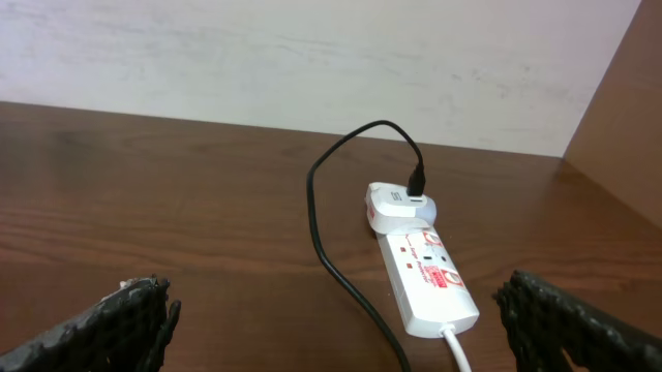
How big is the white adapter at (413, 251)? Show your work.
Physical span: about 15.7 cm
Opposite edges: (386, 184), (450, 340)
Span in pixels = sqrt((450 - 386)^2 + (340 - 184)^2) = 169 px
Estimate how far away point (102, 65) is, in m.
0.54
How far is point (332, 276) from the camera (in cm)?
31.7
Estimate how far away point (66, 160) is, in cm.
43.0
